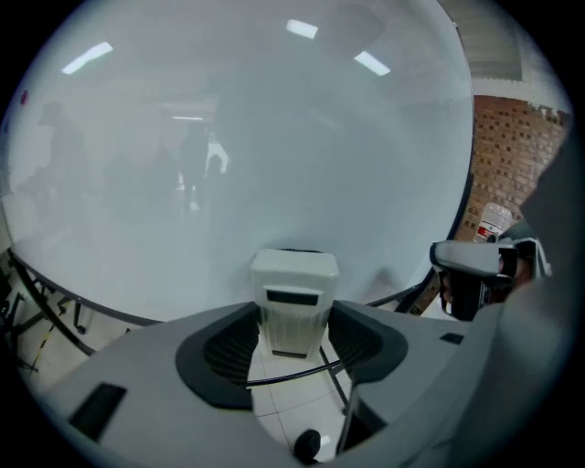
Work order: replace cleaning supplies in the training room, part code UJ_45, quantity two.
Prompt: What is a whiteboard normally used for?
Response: writing and drawing with markers

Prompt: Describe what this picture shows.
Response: A gripper with black ribbed fingers holds a pale block-shaped object up to a large glossy white board, with a brick wall off to the right.

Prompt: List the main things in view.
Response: white board, pale ribbed block, gripper fingers, brick wall, tiled floor

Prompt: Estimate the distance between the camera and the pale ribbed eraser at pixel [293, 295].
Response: Close to 7.4 cm.

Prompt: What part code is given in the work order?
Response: UJ_45

